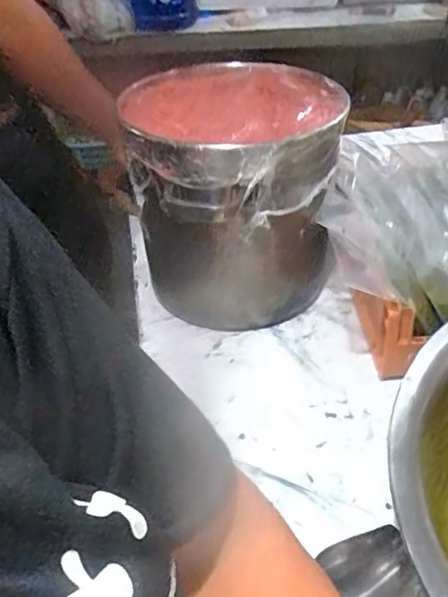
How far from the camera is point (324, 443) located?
0.682 metres

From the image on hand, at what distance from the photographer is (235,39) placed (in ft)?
7.296

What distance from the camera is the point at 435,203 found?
2.549 feet

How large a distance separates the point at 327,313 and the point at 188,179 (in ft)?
0.995

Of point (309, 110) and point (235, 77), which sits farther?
point (235, 77)

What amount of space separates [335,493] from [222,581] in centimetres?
36.4

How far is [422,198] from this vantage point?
0.791 m

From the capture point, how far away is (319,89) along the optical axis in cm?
79.7

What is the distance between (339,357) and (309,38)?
1626mm

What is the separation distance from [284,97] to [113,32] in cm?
170.9

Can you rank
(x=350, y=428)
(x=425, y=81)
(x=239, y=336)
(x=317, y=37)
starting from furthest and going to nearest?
(x=425, y=81)
(x=317, y=37)
(x=239, y=336)
(x=350, y=428)

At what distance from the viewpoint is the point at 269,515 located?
0.308 metres

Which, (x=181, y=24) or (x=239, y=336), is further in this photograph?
(x=181, y=24)

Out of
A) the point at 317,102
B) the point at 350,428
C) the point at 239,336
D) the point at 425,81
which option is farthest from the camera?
the point at 425,81

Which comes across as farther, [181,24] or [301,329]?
[181,24]

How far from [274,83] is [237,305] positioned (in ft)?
1.034

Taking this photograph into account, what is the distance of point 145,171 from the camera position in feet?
2.444

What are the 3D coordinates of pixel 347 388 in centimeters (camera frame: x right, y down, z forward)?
(15.9, 11.5, 74.1)

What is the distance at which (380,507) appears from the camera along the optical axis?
607mm

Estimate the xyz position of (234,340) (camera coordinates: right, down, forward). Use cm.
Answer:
(1.6, 6.1, 85.6)

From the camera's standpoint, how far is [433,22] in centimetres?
222.4

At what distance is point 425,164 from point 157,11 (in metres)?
1.518

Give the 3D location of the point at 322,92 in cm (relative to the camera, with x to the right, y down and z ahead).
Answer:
(13.3, -27.7, 79.3)
